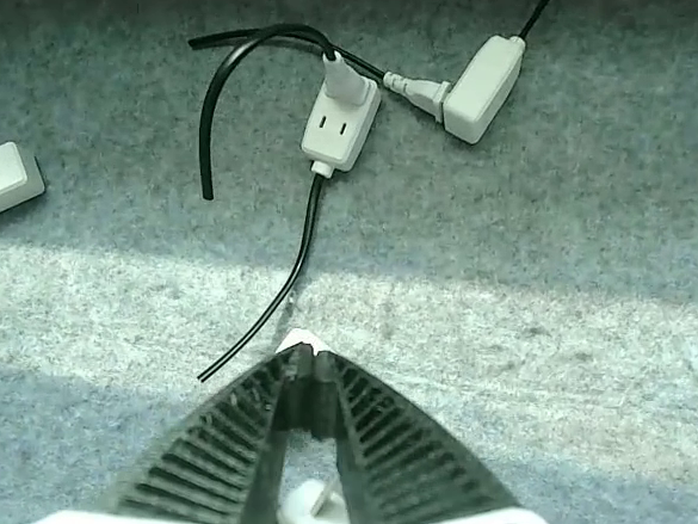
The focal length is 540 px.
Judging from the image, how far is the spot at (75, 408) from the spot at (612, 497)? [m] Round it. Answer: 0.28m
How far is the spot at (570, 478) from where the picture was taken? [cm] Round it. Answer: 26cm
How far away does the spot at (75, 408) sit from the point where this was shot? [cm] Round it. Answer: 30cm
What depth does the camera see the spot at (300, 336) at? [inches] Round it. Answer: 11in
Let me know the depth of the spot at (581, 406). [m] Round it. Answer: 0.26m
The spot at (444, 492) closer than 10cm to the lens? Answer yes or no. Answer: yes
